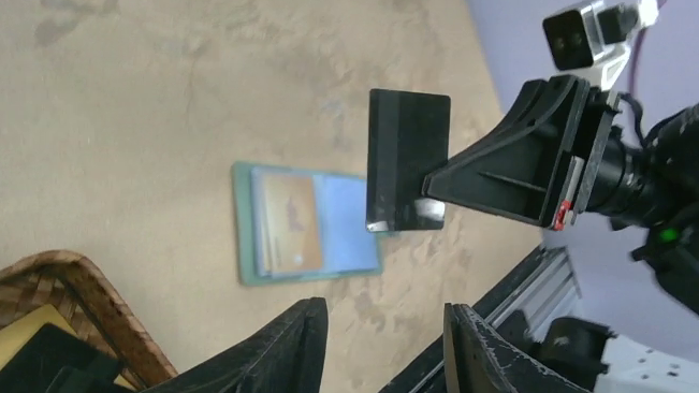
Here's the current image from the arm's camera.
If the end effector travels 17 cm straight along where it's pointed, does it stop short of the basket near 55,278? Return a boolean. false
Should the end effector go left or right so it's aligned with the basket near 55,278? left
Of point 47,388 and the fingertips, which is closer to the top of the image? the fingertips
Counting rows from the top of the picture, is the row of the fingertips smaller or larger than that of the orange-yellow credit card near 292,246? larger
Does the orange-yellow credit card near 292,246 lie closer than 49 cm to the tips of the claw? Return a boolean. true
